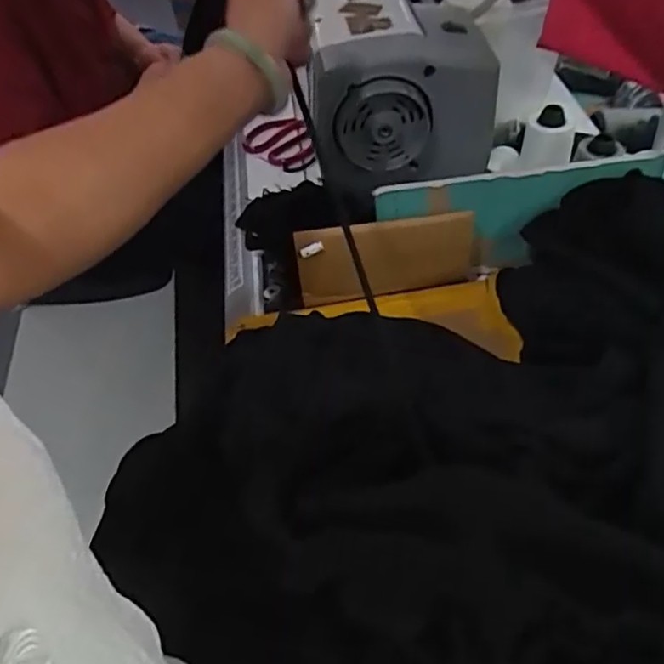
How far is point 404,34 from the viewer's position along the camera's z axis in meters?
0.595

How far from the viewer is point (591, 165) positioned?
0.600 metres

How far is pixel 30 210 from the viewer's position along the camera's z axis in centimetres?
37.6

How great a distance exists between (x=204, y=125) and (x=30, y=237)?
0.134 meters

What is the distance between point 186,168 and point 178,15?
2.160 meters

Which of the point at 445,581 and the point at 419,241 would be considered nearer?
the point at 445,581

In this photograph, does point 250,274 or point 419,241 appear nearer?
point 419,241

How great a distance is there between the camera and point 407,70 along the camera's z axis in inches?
22.45

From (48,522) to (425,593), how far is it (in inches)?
6.82

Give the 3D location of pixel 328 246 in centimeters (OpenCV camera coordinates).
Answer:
(-0.3, -8.3, 58.6)

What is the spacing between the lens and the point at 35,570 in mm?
198

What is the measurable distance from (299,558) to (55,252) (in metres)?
0.232

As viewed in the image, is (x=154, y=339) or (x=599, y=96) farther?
(x=154, y=339)

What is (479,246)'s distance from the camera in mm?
646

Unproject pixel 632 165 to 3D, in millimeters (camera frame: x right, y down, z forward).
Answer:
(293, -162, 580)

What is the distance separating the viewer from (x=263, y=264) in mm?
723

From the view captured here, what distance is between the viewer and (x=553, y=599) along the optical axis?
279 mm

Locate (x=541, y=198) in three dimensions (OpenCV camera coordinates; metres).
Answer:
(0.211, -0.135, 0.605)

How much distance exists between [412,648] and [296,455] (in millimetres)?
124

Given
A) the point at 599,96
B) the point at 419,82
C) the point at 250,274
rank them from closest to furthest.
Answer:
1. the point at 419,82
2. the point at 250,274
3. the point at 599,96

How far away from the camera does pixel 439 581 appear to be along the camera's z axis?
28.8 centimetres

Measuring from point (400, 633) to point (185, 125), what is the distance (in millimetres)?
341

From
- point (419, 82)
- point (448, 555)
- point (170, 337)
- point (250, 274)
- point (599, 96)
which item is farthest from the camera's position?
point (170, 337)
